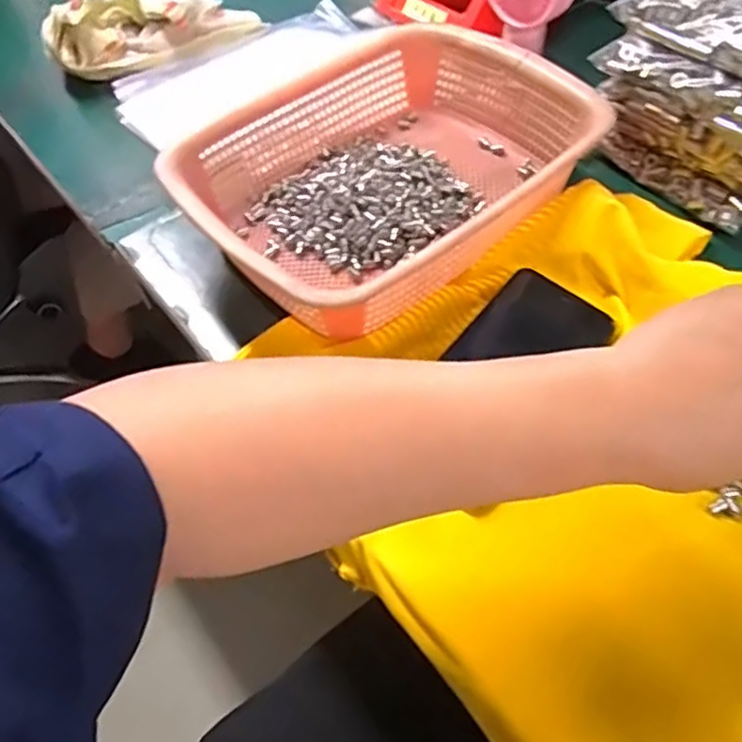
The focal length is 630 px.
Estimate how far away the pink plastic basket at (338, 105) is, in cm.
48.2
